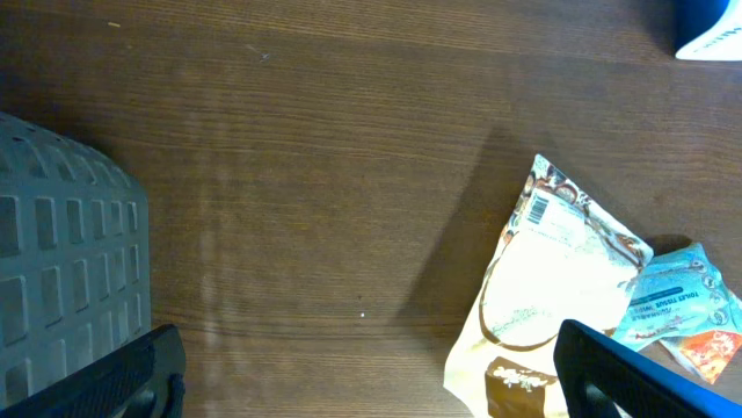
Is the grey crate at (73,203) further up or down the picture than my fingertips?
up
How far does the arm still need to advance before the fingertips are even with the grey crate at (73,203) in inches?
approximately 4.8 inches
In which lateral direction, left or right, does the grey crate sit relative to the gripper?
left
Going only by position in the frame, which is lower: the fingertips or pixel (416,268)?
the fingertips
